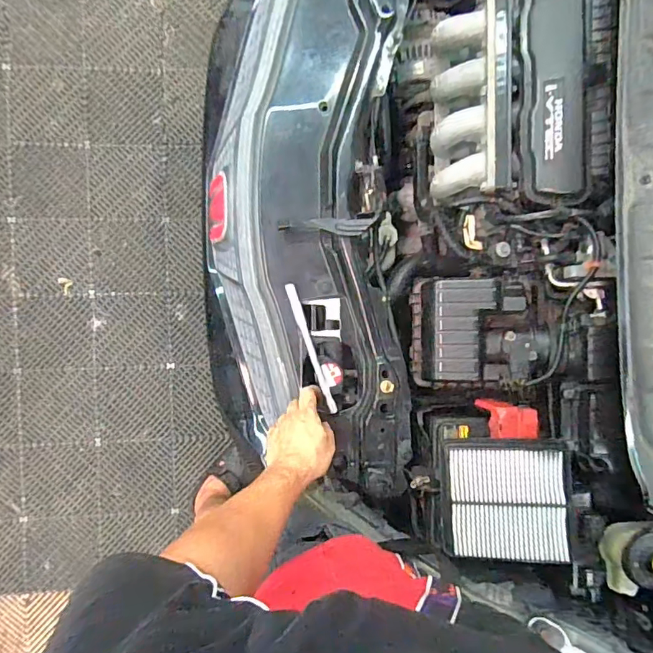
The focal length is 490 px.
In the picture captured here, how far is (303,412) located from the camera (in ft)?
2.26

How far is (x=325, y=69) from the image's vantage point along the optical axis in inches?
30.41

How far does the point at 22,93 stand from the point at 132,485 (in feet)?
3.71

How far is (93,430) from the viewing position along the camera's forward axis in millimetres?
1346

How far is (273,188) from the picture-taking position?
76.2 centimetres

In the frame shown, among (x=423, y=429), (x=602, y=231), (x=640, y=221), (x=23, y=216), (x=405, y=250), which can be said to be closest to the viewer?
(x=640, y=221)

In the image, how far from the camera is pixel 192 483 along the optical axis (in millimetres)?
1355

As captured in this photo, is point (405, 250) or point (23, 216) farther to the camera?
point (23, 216)

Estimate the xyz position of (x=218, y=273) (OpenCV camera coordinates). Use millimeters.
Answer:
(-191, -91, 860)

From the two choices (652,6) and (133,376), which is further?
(133,376)

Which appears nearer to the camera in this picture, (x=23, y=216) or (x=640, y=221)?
(x=640, y=221)

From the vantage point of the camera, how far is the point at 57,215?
1.36m

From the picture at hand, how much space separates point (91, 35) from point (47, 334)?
84.6 cm

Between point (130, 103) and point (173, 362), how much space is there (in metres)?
0.74

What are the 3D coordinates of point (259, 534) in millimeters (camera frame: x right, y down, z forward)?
(-68, 210, 482)

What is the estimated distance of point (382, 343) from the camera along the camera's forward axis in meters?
0.74

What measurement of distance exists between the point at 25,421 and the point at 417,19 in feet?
4.40

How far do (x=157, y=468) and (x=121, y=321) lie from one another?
16.88 inches

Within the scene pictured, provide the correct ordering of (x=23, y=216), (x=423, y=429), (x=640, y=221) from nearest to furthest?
(x=640, y=221), (x=423, y=429), (x=23, y=216)

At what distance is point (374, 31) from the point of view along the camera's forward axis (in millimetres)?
751

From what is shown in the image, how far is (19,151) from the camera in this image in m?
1.36

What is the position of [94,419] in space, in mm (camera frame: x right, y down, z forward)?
(-652, 262, 1345)

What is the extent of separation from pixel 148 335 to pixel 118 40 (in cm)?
83.3
